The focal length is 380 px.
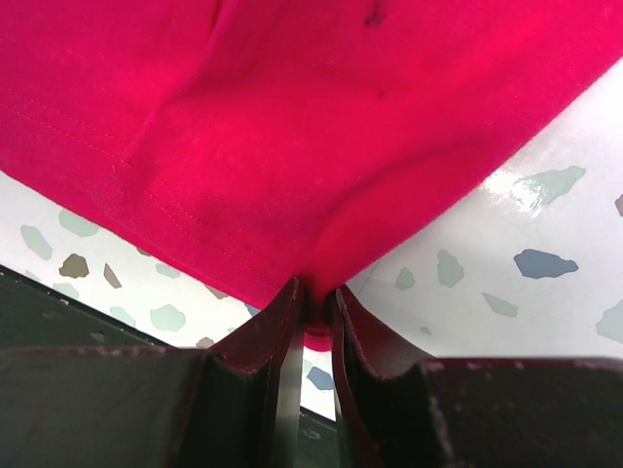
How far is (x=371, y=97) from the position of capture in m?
0.11

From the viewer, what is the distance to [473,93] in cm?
10.6

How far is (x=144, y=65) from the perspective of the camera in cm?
12.2

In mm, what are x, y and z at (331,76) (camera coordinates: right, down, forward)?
(4, -48, 111)

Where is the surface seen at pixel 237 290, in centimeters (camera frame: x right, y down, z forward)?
(-3.3, 2.0, 15.4)

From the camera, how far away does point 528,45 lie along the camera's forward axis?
0.10 m

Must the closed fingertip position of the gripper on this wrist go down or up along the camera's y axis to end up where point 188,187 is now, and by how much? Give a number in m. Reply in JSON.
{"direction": "up", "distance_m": 0.037}

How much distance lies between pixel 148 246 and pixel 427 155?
11.4 cm

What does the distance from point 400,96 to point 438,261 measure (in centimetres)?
5.9

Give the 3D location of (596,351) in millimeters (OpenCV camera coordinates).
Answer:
(103, 41, 140)

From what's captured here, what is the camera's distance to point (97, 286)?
183 millimetres

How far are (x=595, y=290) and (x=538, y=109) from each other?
0.220 ft

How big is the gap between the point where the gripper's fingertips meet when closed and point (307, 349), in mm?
39

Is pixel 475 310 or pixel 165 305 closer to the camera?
pixel 475 310

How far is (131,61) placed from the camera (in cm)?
12.2

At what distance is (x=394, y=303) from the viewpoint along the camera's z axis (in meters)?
0.15

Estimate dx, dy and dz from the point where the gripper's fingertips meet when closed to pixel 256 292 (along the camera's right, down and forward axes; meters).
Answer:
(-0.023, 0.003, 0.002)

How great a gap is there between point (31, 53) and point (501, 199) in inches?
6.40

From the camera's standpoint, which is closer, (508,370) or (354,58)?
(508,370)

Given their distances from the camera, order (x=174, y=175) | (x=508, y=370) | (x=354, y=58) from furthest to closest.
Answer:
(x=174, y=175)
(x=354, y=58)
(x=508, y=370)

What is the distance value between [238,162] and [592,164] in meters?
0.11

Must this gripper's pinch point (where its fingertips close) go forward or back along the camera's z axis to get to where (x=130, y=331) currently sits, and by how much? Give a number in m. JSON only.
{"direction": "forward", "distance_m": 0.044}

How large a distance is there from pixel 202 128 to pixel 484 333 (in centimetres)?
12.7

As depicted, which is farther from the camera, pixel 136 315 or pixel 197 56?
pixel 136 315

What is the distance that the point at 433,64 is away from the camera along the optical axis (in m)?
0.10

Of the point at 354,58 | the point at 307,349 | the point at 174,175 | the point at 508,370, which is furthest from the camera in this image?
the point at 307,349

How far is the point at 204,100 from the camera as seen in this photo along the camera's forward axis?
0.399 ft
